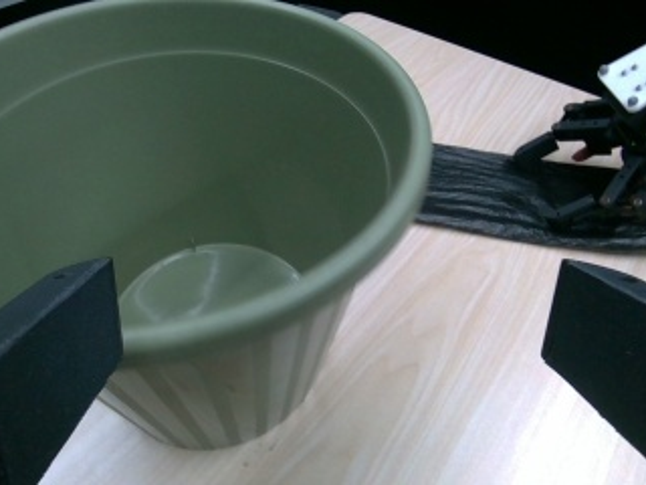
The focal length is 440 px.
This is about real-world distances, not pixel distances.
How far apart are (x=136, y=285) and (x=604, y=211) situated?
0.39m

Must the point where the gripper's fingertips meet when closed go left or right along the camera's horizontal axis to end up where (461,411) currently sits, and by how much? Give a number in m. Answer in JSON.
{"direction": "right", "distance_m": 0.091}

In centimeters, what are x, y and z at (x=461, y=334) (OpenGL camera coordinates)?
(10.5, -7.0, -34.2)

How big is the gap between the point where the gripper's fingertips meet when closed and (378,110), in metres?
0.13

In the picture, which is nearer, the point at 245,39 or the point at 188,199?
the point at 245,39

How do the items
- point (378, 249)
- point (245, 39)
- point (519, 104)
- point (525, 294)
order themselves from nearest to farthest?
point (378, 249), point (245, 39), point (525, 294), point (519, 104)

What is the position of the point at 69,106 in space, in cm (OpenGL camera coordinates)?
(-14.6, 7.8, -23.9)

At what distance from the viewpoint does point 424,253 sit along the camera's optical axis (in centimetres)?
38.9

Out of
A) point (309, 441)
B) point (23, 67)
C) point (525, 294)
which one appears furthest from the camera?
point (525, 294)

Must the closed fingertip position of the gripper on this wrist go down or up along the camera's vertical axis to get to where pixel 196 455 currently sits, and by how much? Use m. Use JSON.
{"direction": "down", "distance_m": 0.129}

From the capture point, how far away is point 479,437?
295 mm

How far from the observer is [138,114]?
0.27m

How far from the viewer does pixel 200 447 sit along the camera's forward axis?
10.50 inches

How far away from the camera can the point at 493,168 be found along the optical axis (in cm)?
46.0

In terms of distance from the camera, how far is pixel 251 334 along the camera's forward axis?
0.414 ft

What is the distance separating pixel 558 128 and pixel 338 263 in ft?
1.28

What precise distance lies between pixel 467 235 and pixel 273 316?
12.43 inches

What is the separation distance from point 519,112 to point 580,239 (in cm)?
20.4

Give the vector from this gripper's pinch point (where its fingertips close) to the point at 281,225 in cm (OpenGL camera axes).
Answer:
(-3.3, 1.9, -20.7)

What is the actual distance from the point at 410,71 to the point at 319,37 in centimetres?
38.3

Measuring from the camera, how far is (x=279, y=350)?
0.17 m

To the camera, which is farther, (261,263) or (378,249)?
(261,263)

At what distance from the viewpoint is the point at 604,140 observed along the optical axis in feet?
1.37

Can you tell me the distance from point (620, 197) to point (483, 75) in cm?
27.7

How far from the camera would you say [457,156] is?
46.8 cm

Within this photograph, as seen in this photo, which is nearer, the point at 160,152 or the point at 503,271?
the point at 160,152

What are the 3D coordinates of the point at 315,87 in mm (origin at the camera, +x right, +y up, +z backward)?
(-4, 87, -247)
